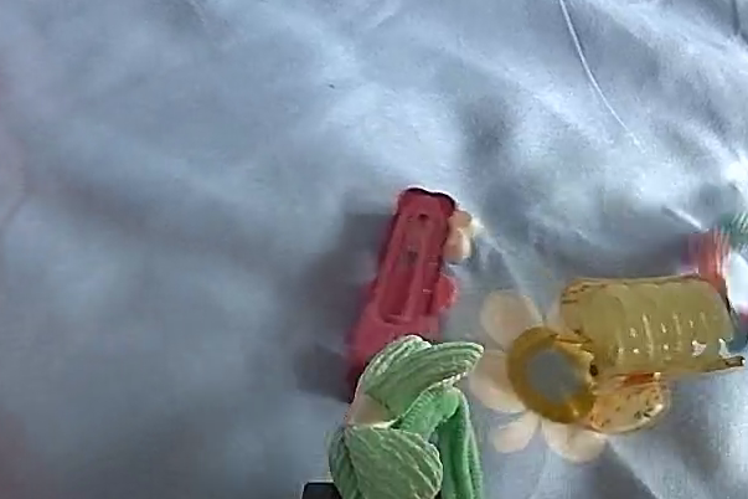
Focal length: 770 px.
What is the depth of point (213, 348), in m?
0.155
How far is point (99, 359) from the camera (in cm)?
14.6
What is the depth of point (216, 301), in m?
0.161
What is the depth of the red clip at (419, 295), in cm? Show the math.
Real size ≈ 1.8 cm
Edges: (373, 279), (450, 306)
Apparent size = √((450 - 373)² + (306 - 279)²) = 82 px
Distance = focal length · real size / apparent size = 770 · 1.8 / 82 = 16.9 cm
